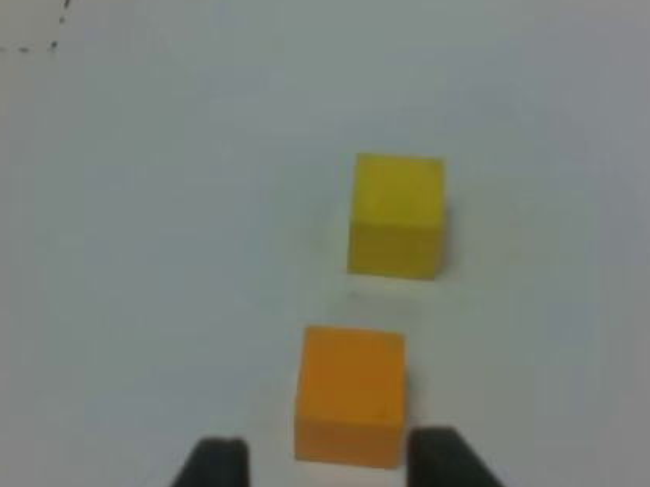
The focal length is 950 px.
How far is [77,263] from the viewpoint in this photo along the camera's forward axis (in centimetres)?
44.4

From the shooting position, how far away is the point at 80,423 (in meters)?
0.392

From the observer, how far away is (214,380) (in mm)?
407

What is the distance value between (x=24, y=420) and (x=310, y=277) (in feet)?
0.462

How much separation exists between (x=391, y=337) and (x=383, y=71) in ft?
0.665

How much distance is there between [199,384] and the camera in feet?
1.331

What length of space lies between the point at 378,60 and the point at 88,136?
16.7 cm

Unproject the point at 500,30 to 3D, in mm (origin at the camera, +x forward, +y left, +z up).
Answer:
(555, -101, 123)

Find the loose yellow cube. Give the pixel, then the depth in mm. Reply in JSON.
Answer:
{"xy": [396, 214], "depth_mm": 416}

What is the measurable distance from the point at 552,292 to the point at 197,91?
0.217 metres

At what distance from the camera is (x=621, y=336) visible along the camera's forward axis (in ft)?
1.401

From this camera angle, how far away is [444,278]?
1.456 ft

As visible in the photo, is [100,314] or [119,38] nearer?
[100,314]

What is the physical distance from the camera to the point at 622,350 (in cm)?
42.2

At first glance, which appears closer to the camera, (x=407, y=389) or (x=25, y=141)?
(x=407, y=389)

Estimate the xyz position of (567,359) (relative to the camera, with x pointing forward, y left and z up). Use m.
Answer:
(0.418, -0.105, -0.050)

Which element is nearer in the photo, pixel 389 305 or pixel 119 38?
pixel 389 305

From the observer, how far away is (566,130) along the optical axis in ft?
1.659
